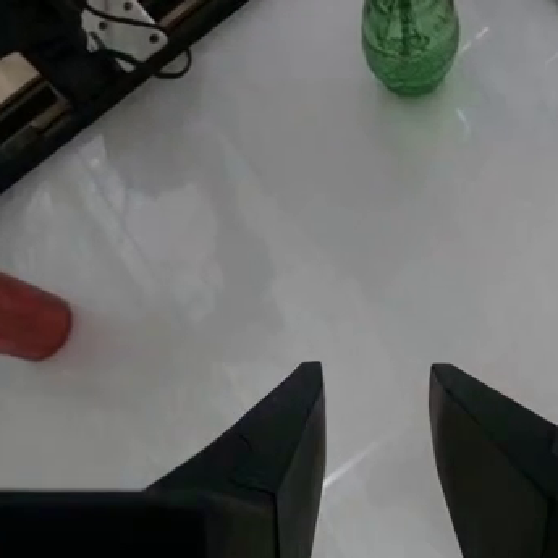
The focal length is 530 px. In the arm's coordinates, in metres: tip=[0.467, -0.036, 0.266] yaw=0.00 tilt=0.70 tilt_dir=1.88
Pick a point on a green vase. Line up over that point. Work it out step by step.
Green vase: at (411, 26)
Going straight down, the gripper lands at: (446, 434)
Error right in the image ~ -0.003 m
Error up in the image ~ 0.276 m
Image right, in the arm's axes = (cos(yaw), sin(yaw)) = (cos(0.00), sin(0.00)) = (1.000, 0.000)
Image up, in the arm's axes = (-sin(yaw), cos(yaw)) = (0.000, 1.000)
Move = error right * image right + error up * image up = -0.003 * (1.000, 0.000) + 0.276 * (0.000, 1.000) = (-0.003, 0.276) m
Target = tip + move = (0.467, -0.036) + (-0.003, 0.276) = (0.464, 0.240) m
Length of the move = sqrt((-0.003)**2 + 0.276**2) = 0.276 m
Lined up to begin with (within 0.02 m)? 0.276 >= 0.02, so no
